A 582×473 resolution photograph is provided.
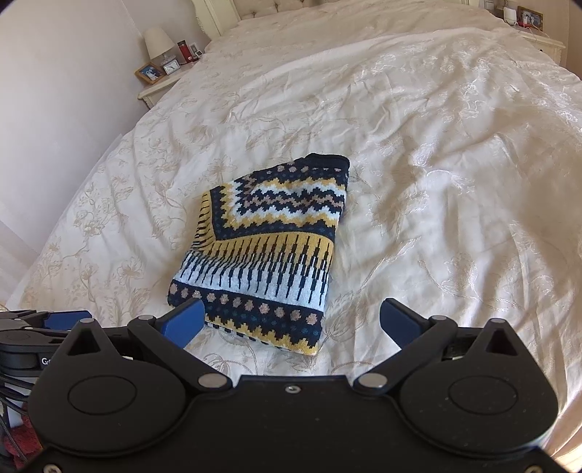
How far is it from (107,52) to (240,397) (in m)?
2.122

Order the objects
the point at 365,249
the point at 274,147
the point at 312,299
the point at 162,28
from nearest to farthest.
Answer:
the point at 312,299
the point at 365,249
the point at 274,147
the point at 162,28

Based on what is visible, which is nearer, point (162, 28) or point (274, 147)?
point (274, 147)

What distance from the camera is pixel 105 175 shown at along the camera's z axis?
0.623 meters

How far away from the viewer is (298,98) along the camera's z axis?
593mm

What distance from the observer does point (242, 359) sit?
0.288 meters

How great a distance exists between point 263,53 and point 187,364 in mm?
1184

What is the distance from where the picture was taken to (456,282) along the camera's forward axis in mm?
267

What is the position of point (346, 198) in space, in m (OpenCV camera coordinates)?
(0.076, -0.061, 0.381)

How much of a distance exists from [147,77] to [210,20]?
60.0 cm

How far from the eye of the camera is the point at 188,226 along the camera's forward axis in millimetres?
443

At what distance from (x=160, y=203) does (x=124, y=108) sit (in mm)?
1536

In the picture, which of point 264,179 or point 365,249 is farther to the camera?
point 264,179

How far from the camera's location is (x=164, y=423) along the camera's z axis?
40 mm

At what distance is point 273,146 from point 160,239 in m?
0.273

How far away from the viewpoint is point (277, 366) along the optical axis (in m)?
0.277

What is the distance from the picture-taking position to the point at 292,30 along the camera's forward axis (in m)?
1.002

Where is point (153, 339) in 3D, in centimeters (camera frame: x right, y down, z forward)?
(-4.4, 3.1, 7.3)

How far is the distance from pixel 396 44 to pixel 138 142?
0.888m

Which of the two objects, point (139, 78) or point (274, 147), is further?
point (139, 78)

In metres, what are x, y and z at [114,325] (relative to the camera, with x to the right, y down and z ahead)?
(-0.298, 0.141, 0.363)

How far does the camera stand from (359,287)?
0.299 m

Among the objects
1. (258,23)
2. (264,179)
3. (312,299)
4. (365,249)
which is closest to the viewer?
(312,299)
